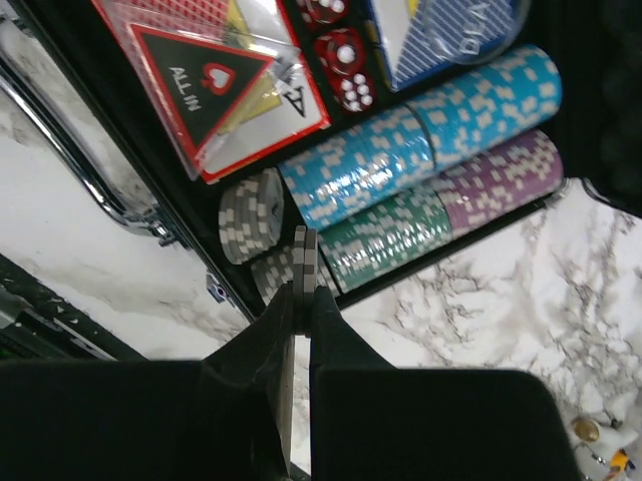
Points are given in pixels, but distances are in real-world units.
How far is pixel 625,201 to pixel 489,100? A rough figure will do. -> They're about 0.10 m apart.
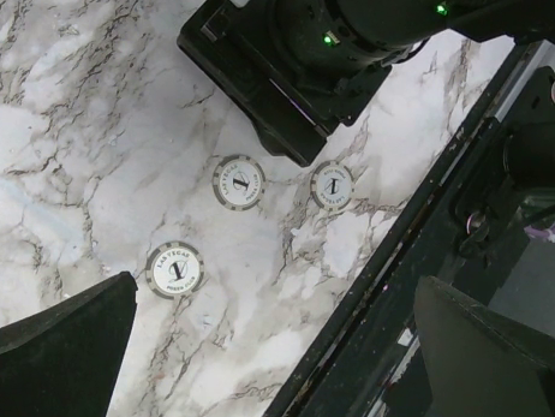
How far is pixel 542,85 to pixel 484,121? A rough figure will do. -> They're about 0.09 m apart.
